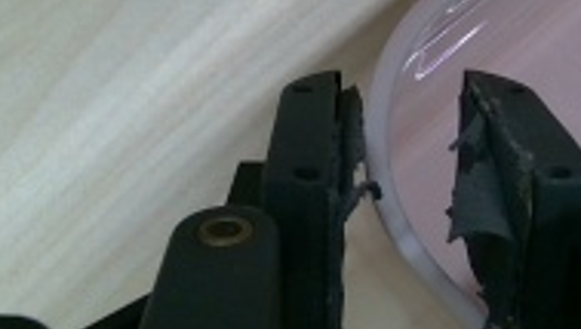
- distance from camera to the surface at (109, 75): 0.218 m.
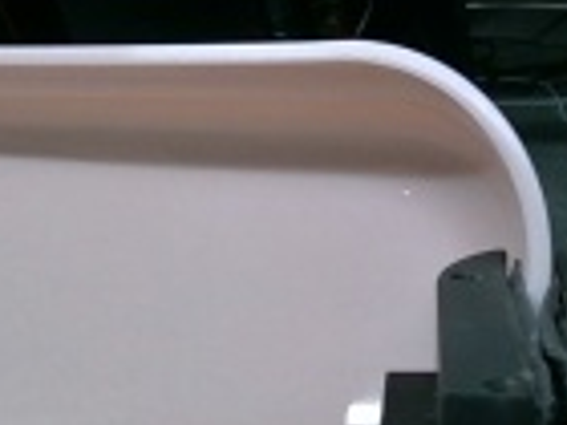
- distance from camera to the surface at (131, 346): 0.180 m.
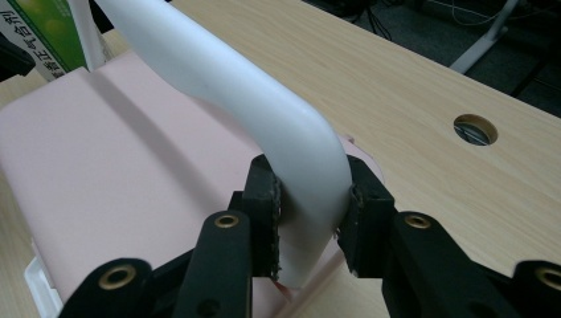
- distance from camera to the surface at (237, 164): 0.187 m.
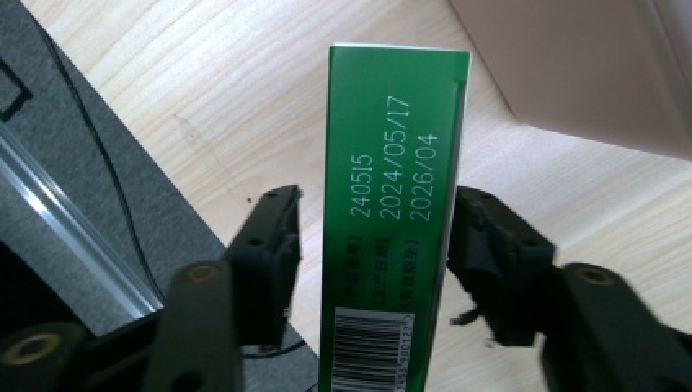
- distance from camera to the surface at (645, 227): 0.224 m.
